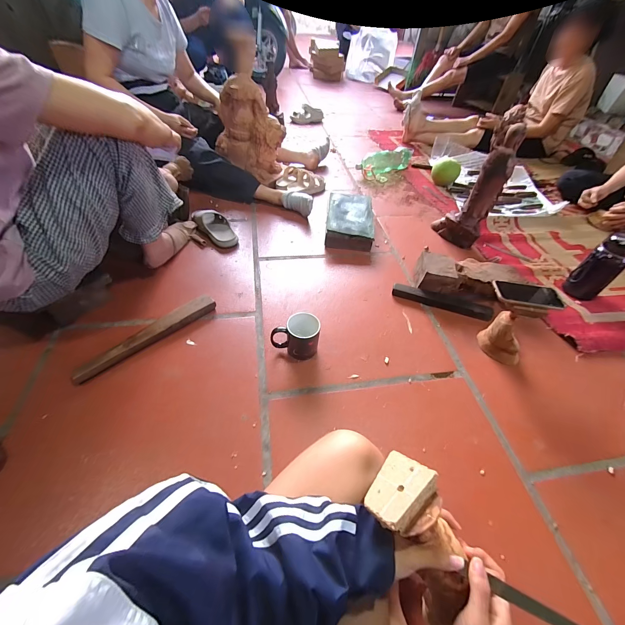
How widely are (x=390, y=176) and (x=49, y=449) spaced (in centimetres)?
175.7

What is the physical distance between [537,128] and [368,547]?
2.601 meters

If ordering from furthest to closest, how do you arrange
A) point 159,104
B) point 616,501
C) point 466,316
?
point 159,104
point 466,316
point 616,501

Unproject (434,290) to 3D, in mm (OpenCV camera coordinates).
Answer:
(383, -71, 908)

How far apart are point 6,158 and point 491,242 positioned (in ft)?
4.899

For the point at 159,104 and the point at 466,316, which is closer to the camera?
the point at 466,316

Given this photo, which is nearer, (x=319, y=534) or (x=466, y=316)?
(x=319, y=534)

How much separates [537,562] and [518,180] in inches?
73.31

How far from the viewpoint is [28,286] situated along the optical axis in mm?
619

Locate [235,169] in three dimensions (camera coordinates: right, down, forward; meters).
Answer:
(-0.336, -0.625, 1.262)

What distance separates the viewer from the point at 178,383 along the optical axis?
0.678 metres

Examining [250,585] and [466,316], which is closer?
[250,585]

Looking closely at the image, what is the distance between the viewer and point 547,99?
186.1cm

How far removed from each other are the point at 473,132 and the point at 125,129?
224.3cm

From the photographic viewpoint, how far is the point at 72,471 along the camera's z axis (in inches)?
21.58

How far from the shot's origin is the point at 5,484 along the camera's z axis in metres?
0.533

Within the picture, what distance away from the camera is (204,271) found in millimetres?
943

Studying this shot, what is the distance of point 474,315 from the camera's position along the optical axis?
886mm

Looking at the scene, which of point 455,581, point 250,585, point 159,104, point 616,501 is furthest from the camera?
point 159,104

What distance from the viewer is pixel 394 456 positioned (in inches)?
15.84

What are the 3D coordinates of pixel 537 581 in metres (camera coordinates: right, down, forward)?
(0.381, 0.456, 0.489)

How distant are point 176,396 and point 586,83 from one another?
2717mm

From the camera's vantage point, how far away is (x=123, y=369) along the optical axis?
0.689 meters
